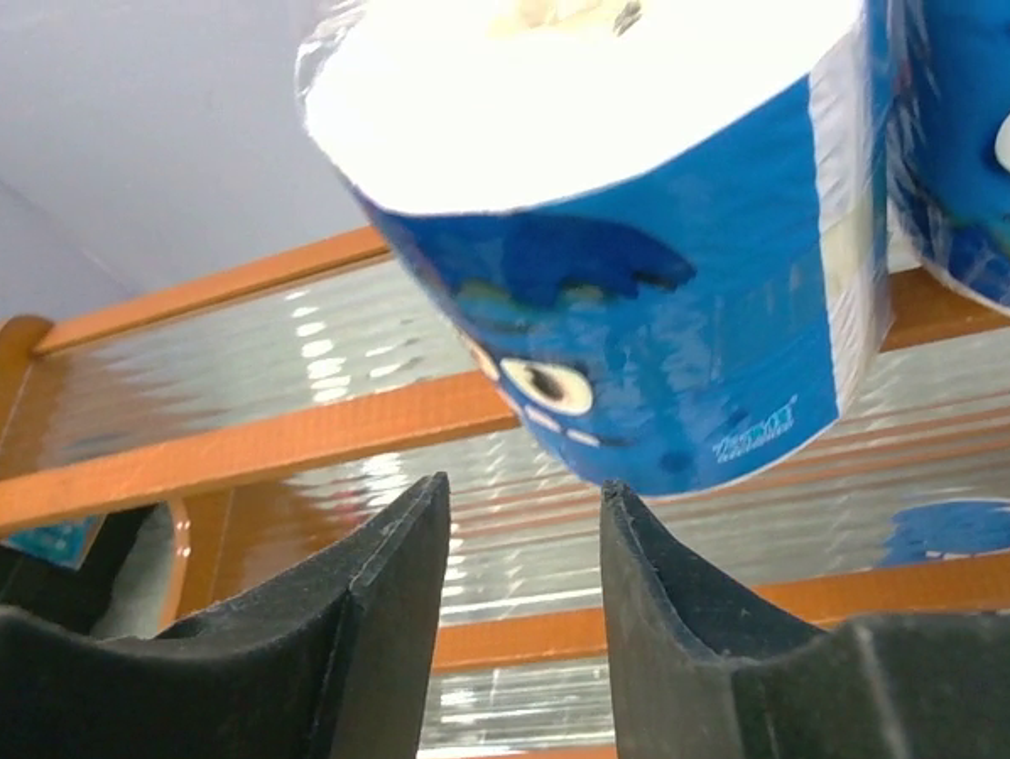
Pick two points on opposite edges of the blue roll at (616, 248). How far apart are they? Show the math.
Physical size ~ 10.2 cm
Opposite edges: (395, 251), (883, 246)
Size in the image = sqrt((883 - 395)**2 + (251 - 246)**2) = 488 px
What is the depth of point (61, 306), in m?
0.79
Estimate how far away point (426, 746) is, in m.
0.48
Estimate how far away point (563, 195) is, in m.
0.11
